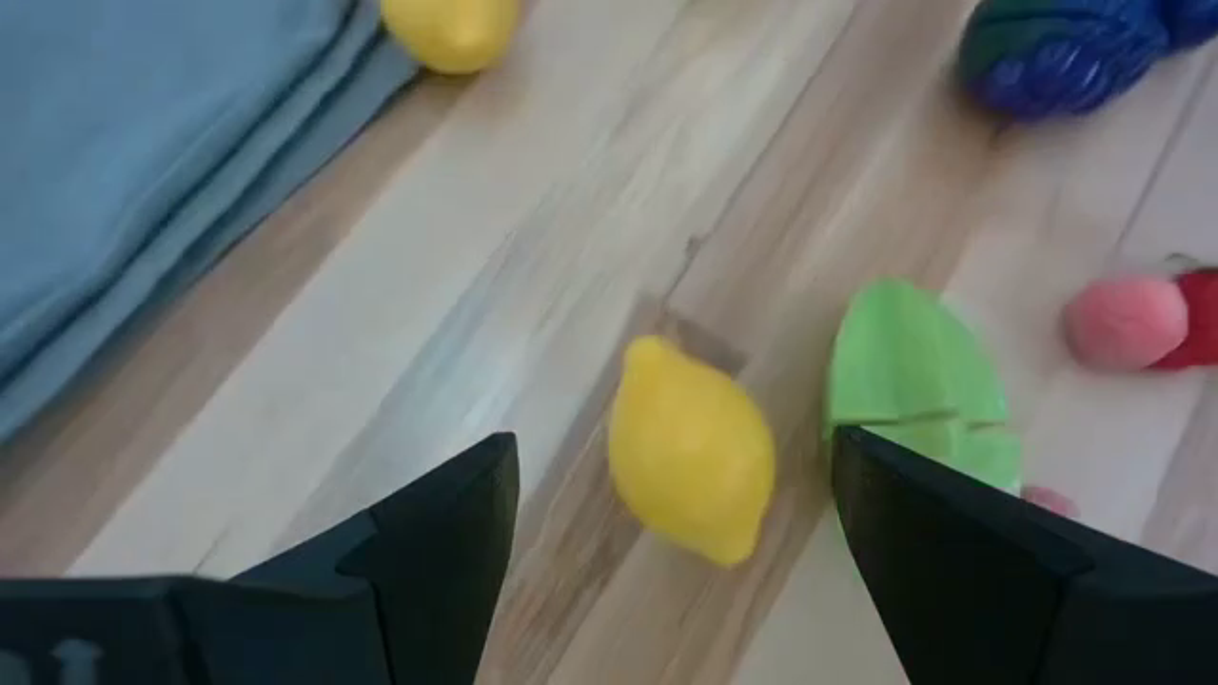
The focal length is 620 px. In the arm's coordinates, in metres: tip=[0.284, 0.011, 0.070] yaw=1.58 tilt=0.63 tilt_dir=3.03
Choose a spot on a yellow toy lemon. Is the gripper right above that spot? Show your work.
Yellow toy lemon: at (691, 440)
Where the gripper would land: (639, 477)
Gap right in the picture: about 0.012 m
Gap up in the picture: about 0.009 m
Picture right, in the arm's axes = (cos(yaw), sin(yaw)) = (cos(1.58), sin(1.58)) = (-0.009, 1.000)
Picture up, in the arm's axes = (-sin(yaw), cos(yaw)) = (-1.000, -0.009)
Move = gap right * picture right + gap up * picture up = 0.012 * (-0.009, 1.000) + 0.009 * (-1.000, -0.009) = (-0.009, 0.012) m
New position = tip + move = (0.284, 0.011) + (-0.009, 0.012) = (0.275, 0.023) m
Distance to move = sqrt((-0.009)^2 + 0.012^2) = 0.015 m
Lined up (within 0.02 m)? 0.015 < 0.02, so yes
